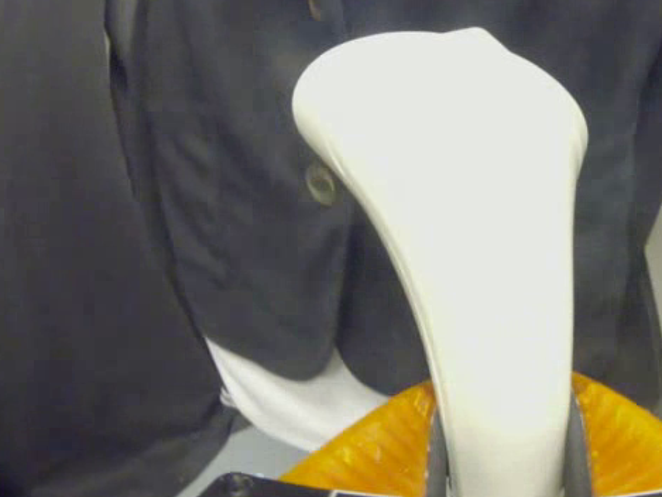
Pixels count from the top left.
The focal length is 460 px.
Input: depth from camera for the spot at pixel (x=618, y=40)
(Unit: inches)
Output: Around 7.8 in.
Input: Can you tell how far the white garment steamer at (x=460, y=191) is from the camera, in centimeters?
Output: That's 12.0 cm.
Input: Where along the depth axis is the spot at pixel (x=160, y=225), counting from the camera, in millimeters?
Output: The camera is 391 mm from the spot at pixel (x=160, y=225).
